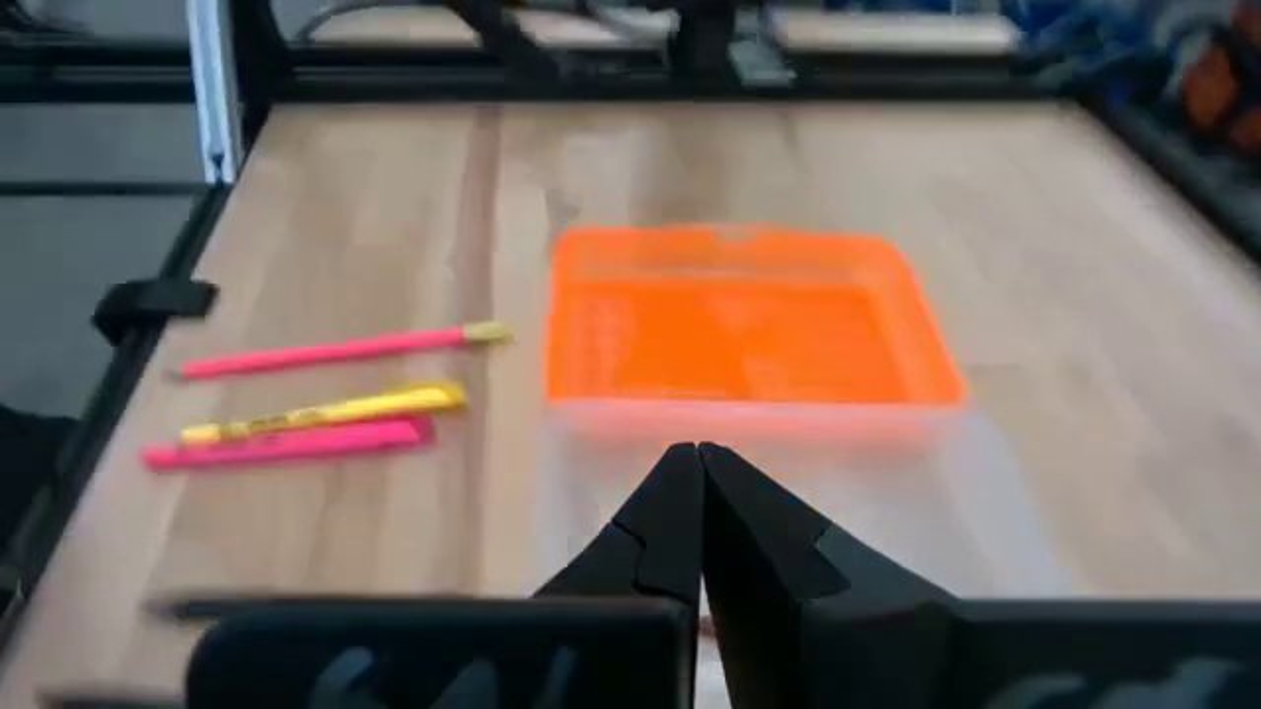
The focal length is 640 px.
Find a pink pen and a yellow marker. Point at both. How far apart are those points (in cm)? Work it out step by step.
Pink pen: at (387, 434), depth: about 31.4 cm
Yellow marker: at (426, 396), depth: about 32.8 cm
Gap across the image: about 2.3 cm
Depth gap = 32.8 - 31.4 = 1.4 cm
Total distance = sqrt(gap across the image^2 + depth gap^2) = sqrt(2.3^2 + 1.4^2) = 2.7 cm
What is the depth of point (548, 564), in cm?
28.2
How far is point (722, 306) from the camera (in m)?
0.389
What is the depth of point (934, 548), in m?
0.296
